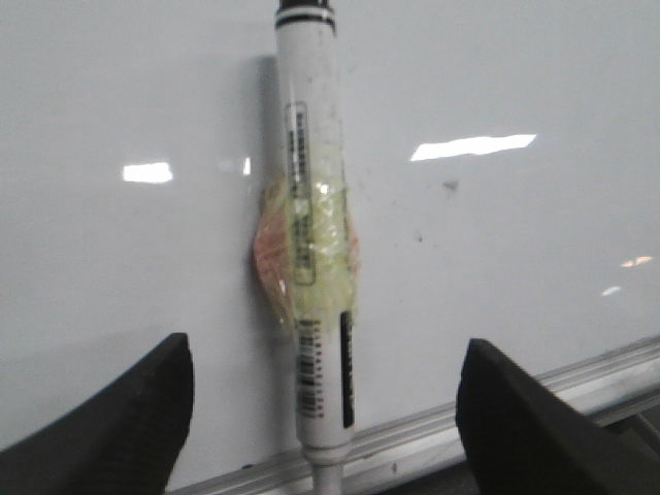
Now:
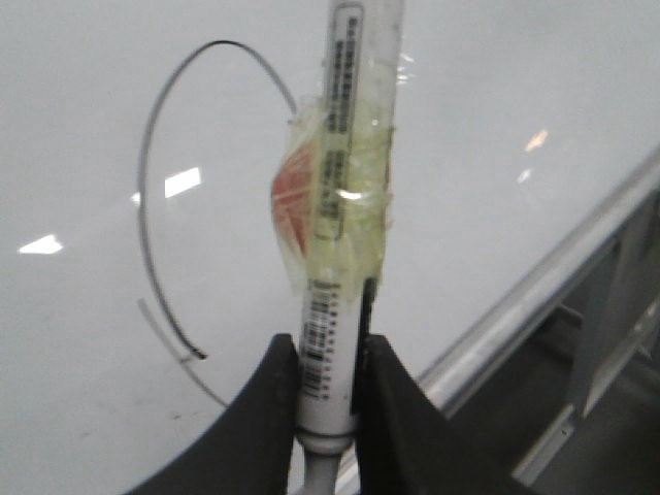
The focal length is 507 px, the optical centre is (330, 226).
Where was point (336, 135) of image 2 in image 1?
moved
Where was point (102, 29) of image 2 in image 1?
out of view
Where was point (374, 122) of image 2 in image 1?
moved
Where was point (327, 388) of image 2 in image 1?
moved
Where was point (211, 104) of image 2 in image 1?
out of view
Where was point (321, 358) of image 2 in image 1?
moved
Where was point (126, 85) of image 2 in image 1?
out of view
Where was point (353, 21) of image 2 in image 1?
moved
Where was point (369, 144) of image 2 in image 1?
moved
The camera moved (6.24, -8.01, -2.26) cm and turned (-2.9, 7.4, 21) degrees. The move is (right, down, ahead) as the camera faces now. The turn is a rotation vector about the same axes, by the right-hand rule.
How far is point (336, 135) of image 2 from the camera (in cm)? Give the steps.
In image 1: it moved, so can't triangulate
Depth by eye: about 9.9 cm
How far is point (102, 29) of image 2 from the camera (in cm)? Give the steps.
In image 1: out of view, so can't triangulate
Depth by eye: about 19.2 cm
